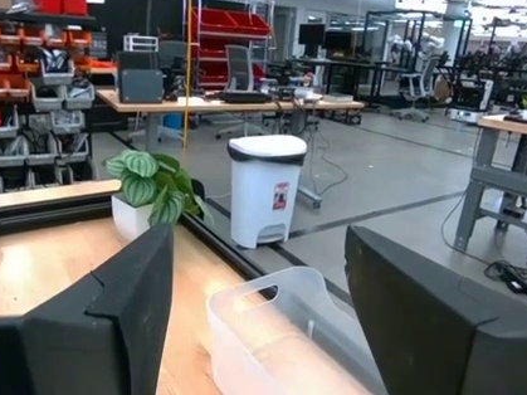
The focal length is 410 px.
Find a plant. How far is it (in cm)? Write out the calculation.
Location: (156, 183)
Edges: (135, 151), (177, 220)
Size in pixels = √((177 − 135)² + (220 − 151)²) = 81 px
Real size ≈ 12.0 cm
Depth = focal length × real size ÷ size in pixels = 410 × 12.0 ÷ 81 = 60.7 cm
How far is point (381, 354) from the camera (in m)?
0.09
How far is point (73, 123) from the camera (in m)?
2.30
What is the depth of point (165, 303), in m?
0.09
